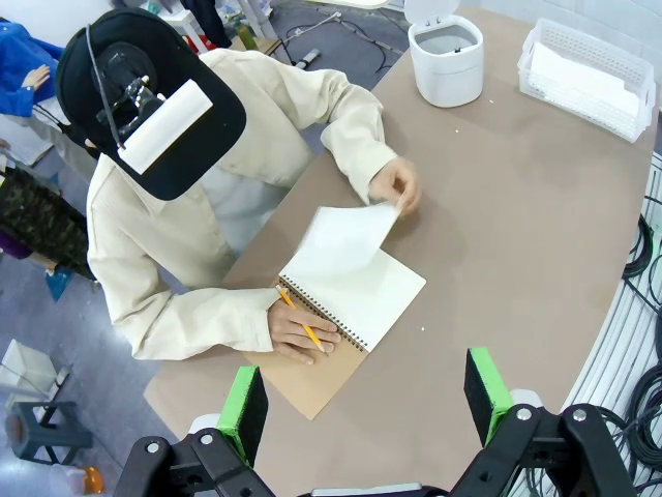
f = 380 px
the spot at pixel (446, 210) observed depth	23.7 in
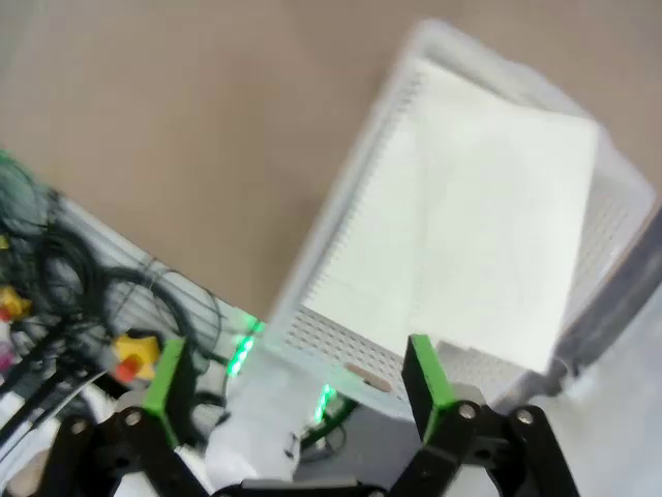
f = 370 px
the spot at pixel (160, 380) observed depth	4.1 in
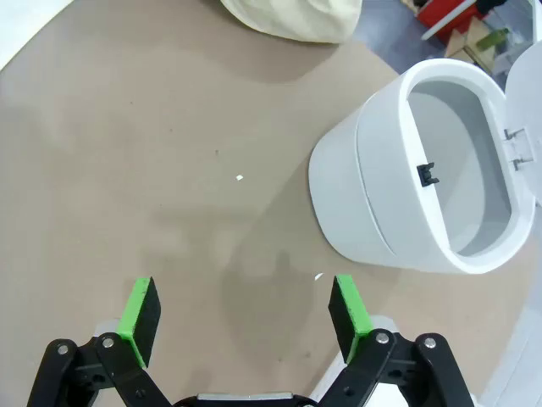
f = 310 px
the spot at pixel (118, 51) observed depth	9.2 in
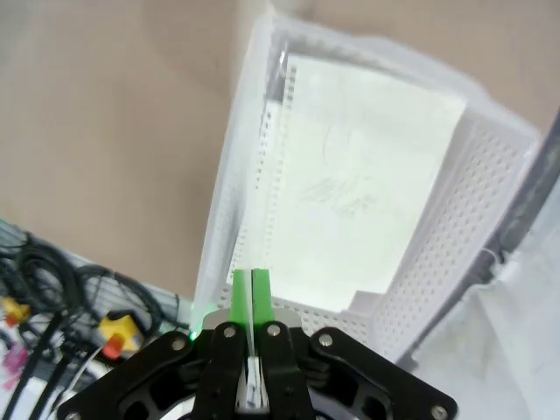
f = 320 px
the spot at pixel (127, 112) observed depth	10.4 in
